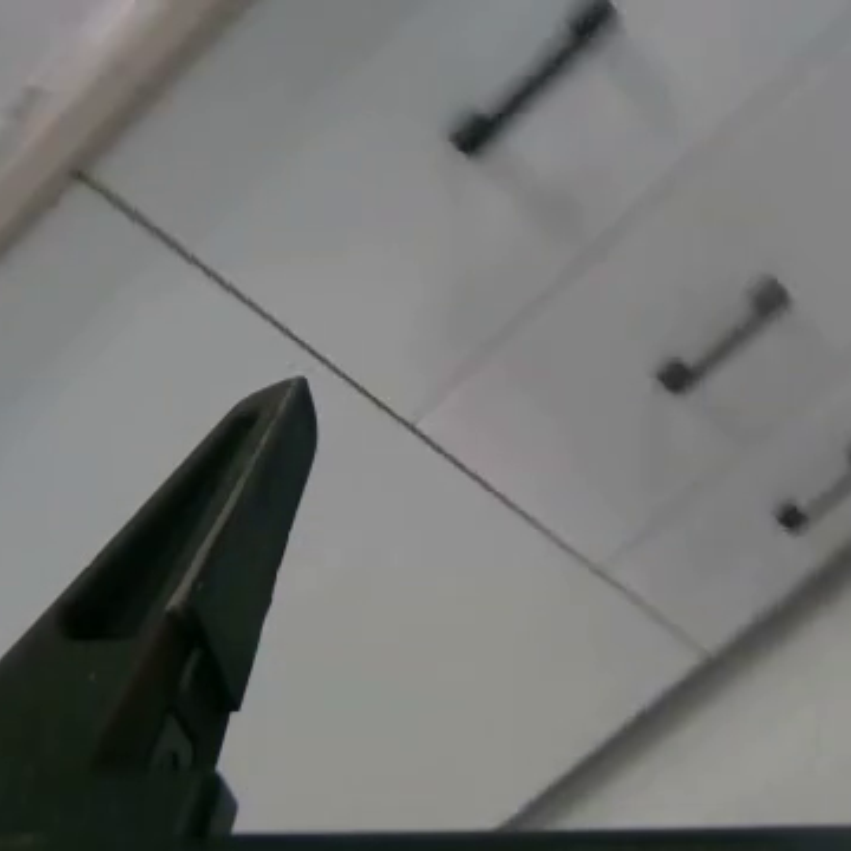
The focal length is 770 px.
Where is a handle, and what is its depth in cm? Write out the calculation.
Position in the image: (679, 374)
Edge pixels: (665, 389), (782, 287)
Apparent span = sqrt((782 - 665)^2 + (389 - 287)^2) = 155 px
Physical span: about 10.6 cm
Depth = focal length * physical span / apparent span = 770 * 10.6 / 155 = 52.7 cm
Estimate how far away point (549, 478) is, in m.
0.544
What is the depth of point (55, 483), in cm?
42.2
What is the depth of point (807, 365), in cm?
58.1
